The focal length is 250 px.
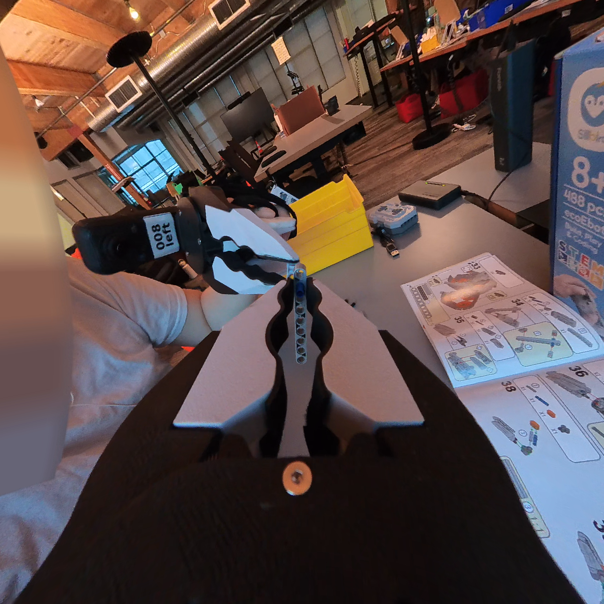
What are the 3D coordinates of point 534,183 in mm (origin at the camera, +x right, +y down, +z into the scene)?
(389, -199, 424)

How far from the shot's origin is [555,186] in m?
0.197

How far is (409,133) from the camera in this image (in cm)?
342.2

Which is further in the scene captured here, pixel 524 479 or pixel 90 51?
pixel 90 51

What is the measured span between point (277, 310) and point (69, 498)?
30.6 cm

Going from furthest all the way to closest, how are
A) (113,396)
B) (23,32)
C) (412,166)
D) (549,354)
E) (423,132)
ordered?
(23,32), (423,132), (412,166), (113,396), (549,354)

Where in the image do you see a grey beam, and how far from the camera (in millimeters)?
(300, 327), 164 millimeters

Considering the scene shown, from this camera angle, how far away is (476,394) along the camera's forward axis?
0.242 metres

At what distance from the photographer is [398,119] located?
426.1 cm

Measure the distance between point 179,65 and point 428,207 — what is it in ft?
22.079

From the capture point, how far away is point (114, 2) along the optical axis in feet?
12.902

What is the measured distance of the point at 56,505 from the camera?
230 millimetres

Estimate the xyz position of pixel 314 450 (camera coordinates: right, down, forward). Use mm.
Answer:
(14, 164, 281)

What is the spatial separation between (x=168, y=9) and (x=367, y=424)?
23.772 feet

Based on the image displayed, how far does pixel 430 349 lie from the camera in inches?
11.88

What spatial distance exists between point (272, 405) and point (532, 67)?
24.23 inches

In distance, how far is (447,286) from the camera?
355 mm

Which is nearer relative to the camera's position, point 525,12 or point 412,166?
point 525,12
